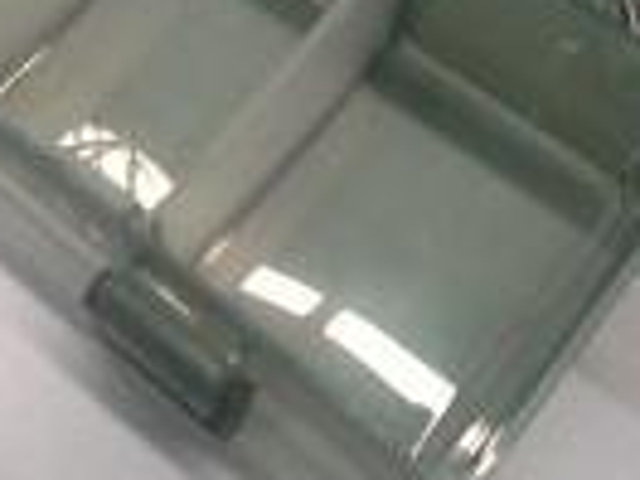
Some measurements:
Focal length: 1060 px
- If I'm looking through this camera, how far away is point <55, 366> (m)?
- ~0.169 meters
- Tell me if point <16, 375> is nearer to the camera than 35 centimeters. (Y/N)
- Y
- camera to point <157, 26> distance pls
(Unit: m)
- ~0.186 meters
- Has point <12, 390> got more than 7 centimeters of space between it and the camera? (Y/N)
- Y
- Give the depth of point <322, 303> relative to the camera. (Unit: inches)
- ~6.9 inches
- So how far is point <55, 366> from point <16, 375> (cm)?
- ~0.7 centimeters
